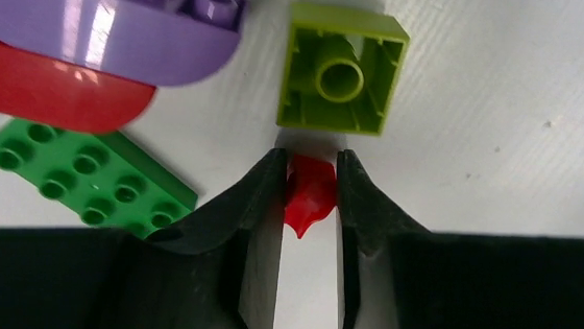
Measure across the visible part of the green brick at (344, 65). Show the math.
Real size ~ 3.6 cm
Endpoints: (336, 130), (352, 8)
Apparent size = sqrt((352 - 336)**2 + (130 - 8)**2) = 123 px
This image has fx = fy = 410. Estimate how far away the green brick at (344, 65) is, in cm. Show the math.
Distance from the camera = focal length * real size / apparent size = 410 * 3.6 / 123 = 12.0 cm
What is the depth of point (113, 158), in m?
0.132
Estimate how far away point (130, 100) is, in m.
0.099
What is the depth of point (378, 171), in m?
0.158
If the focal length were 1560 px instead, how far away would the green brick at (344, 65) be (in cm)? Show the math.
Distance from the camera = focal length * real size / apparent size = 1560 * 3.6 / 123 = 45.7 cm
